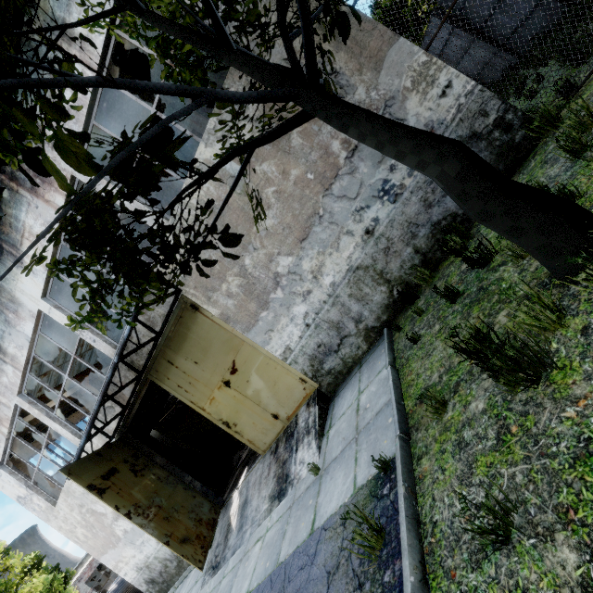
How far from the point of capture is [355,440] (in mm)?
4484

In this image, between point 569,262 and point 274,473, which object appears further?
point 274,473

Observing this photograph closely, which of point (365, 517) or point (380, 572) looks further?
point (365, 517)

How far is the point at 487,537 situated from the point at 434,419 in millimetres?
1129

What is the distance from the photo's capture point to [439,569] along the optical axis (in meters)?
2.05

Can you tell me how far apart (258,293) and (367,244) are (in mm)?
2631

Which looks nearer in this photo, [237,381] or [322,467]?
[322,467]

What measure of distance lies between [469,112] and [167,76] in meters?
5.23

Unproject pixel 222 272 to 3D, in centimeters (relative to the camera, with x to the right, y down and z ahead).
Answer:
(-170, -54, 682)

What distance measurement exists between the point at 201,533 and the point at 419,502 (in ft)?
24.1

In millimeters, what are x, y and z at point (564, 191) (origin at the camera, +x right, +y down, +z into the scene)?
(2788, -1093, 3082)

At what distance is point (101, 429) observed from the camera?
7914 millimetres

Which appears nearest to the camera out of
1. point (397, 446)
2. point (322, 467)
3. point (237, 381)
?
point (397, 446)

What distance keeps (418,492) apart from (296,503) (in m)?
3.25

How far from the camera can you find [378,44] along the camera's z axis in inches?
195

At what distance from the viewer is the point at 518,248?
3301 millimetres

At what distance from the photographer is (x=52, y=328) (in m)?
12.5

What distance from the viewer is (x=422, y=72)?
195 inches

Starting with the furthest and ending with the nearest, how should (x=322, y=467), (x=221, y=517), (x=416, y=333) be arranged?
(x=221, y=517) > (x=322, y=467) > (x=416, y=333)

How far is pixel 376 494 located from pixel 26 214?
990cm

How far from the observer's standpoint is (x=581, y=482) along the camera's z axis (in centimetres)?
161

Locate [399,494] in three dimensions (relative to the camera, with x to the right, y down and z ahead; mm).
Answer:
(920, 1762, 2641)

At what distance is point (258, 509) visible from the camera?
6.70 metres
